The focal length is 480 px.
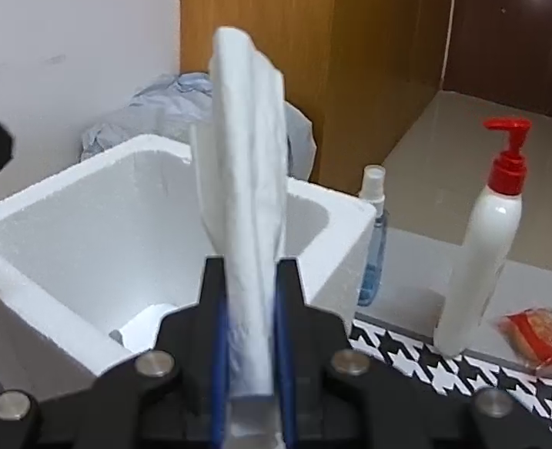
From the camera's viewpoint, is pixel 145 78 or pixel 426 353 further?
pixel 145 78

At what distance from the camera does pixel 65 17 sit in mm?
1137

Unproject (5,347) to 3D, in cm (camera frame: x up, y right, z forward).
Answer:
(-6.9, -13.6, 20.9)

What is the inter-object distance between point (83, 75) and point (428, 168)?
70.58 inches

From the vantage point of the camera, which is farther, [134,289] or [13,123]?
[13,123]

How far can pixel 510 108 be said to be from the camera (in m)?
3.322

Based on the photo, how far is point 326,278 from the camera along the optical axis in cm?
21.2

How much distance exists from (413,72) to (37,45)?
2.075m

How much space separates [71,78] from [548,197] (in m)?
2.266

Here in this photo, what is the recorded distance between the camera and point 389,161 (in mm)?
2453

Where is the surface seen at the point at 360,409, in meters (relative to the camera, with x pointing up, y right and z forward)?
(-0.033, 0.015, 0.077)

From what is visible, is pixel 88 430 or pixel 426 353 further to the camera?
pixel 426 353

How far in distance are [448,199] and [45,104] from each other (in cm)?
176.2

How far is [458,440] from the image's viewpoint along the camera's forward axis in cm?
7.1

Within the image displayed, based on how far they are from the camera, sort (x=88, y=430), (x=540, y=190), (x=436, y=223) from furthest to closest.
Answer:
(x=540, y=190) → (x=436, y=223) → (x=88, y=430)

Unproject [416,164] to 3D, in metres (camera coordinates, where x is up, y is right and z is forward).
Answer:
(0.304, 0.750, 2.434)

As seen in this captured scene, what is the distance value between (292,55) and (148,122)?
1.637 ft

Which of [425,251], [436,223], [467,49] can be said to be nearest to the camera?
[425,251]

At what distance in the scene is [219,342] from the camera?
91 millimetres

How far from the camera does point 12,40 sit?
40.14 inches

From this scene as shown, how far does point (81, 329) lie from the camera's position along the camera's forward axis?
0.562 feet

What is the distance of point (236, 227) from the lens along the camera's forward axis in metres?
0.110

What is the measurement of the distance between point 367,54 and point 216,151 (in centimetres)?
171.7
